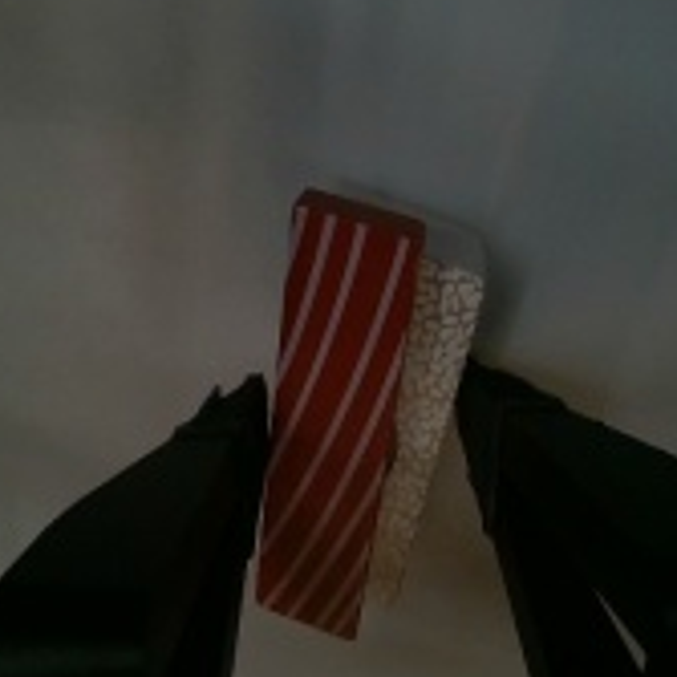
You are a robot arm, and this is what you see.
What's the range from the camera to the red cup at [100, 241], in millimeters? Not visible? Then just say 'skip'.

skip

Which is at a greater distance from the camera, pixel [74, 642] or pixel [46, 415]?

pixel [46, 415]

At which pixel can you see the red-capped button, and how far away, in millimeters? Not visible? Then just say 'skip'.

skip

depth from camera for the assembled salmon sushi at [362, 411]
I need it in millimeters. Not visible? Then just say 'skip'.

132 mm

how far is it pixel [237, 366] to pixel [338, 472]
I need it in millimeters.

49 mm

